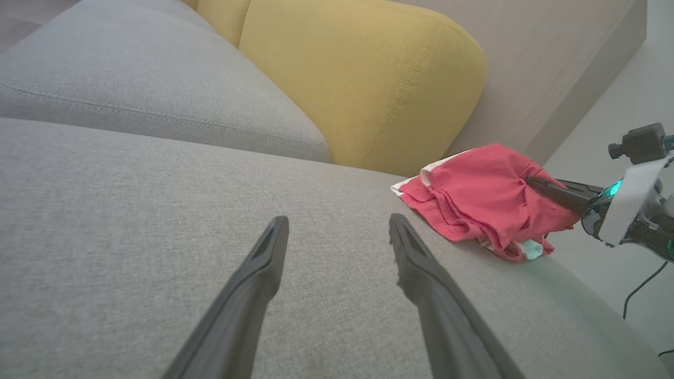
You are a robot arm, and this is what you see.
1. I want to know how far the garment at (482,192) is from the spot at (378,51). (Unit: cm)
About 39.9 cm
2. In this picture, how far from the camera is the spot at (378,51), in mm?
About 558 mm
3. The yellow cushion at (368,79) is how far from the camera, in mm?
About 574 mm
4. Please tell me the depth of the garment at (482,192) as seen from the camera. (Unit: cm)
About 33.8 cm
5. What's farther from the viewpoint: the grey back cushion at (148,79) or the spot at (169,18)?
The spot at (169,18)
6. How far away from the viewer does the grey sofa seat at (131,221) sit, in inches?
About 5.8 in
